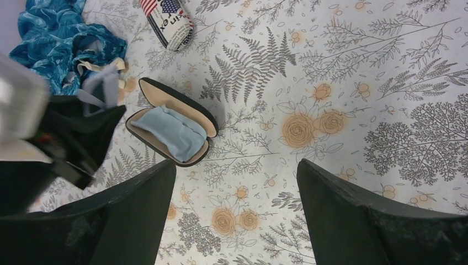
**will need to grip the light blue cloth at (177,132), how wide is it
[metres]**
To grasp the light blue cloth at (177,132), the gripper must open about 0.054 m.

